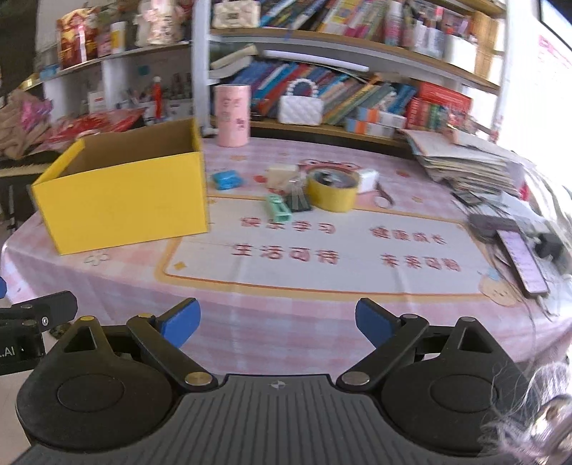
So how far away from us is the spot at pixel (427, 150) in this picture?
About 534 millimetres.
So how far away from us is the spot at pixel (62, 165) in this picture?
About 308 millimetres.
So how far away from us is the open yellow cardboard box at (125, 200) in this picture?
About 291 millimetres.
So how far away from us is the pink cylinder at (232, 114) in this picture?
About 605 millimetres.
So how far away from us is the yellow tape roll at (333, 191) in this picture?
About 412 millimetres.
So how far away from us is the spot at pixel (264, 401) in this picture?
About 47 millimetres.
